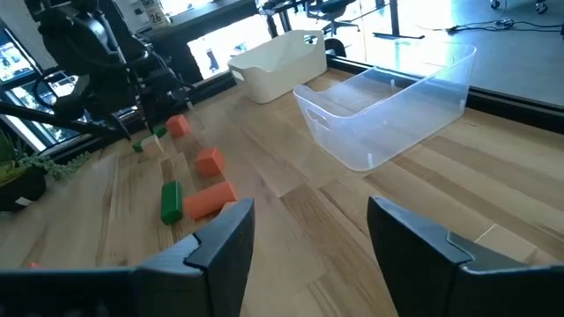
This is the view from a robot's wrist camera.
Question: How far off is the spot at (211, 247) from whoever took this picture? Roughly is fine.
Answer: 7 centimeters

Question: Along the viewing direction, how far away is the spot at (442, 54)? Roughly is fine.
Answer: 39 centimeters

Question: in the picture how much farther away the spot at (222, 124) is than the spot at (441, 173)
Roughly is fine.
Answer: 27 centimeters

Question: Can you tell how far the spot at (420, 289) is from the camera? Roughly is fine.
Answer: 7 centimeters

